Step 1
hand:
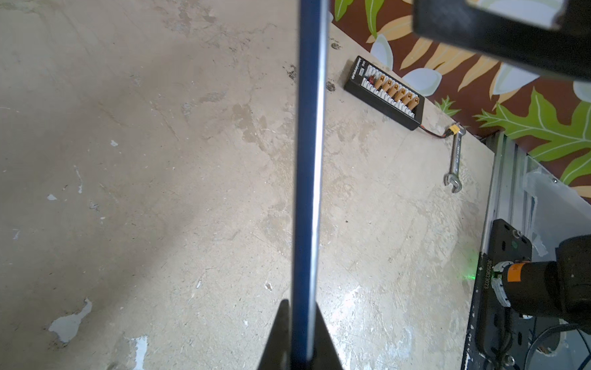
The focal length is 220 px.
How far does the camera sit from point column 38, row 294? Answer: 189 mm
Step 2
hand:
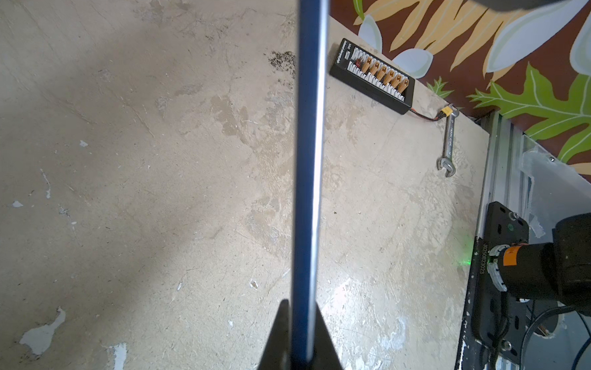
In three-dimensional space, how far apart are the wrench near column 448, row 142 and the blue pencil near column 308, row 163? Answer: 421 mm
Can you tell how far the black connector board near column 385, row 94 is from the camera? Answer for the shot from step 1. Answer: 378 mm
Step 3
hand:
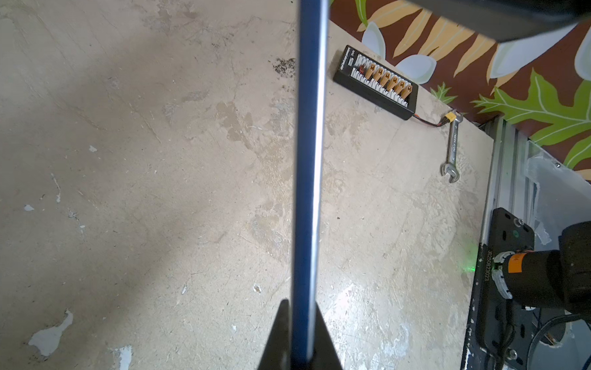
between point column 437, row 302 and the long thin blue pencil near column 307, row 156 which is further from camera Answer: point column 437, row 302
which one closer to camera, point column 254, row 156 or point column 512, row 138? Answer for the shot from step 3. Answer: point column 254, row 156
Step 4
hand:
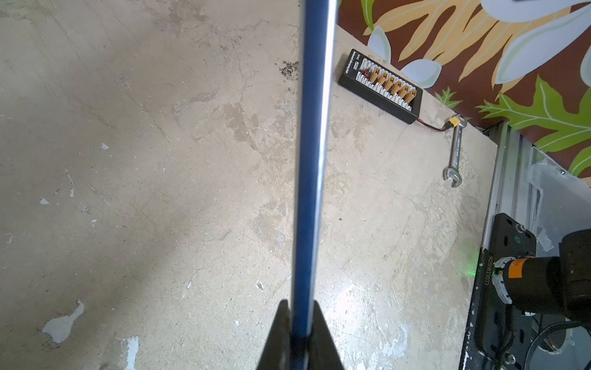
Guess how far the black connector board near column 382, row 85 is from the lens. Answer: 373 mm
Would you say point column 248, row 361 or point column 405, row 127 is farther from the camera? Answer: point column 405, row 127
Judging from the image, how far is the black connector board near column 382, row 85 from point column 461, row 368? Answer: 381 mm
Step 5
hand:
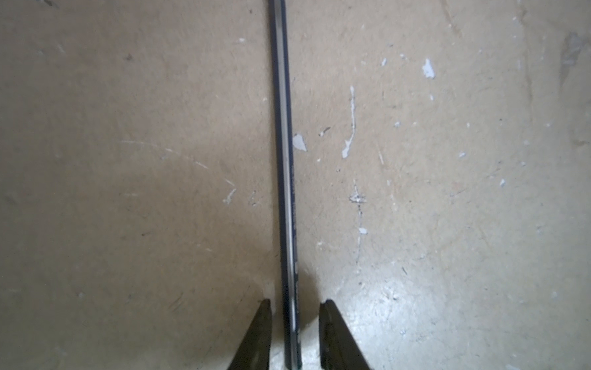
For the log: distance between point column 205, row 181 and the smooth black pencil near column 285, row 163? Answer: 34 mm
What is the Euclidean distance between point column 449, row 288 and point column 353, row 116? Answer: 93 mm
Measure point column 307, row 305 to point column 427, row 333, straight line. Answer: 63 mm
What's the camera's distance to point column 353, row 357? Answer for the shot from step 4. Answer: 238 mm
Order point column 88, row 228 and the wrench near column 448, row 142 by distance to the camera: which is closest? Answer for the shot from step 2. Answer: point column 88, row 228
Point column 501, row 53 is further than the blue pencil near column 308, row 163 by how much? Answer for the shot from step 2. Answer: 328 mm
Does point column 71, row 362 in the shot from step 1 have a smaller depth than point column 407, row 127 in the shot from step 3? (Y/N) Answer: Y
